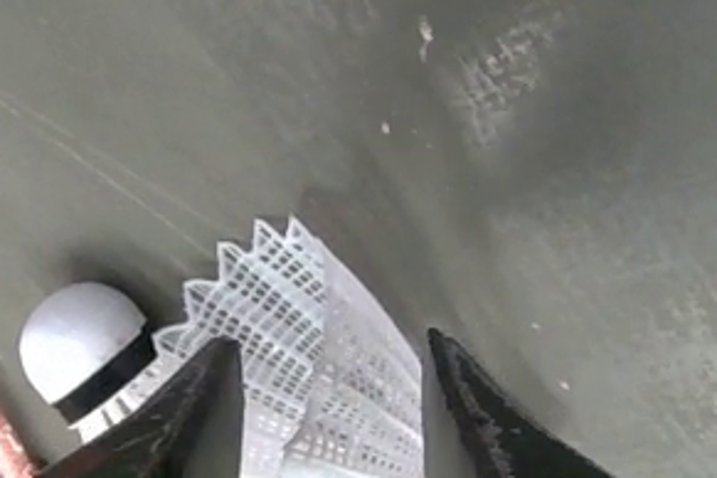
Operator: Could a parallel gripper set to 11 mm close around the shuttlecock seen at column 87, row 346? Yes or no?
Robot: No
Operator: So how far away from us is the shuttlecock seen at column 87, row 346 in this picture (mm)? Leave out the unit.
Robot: 193
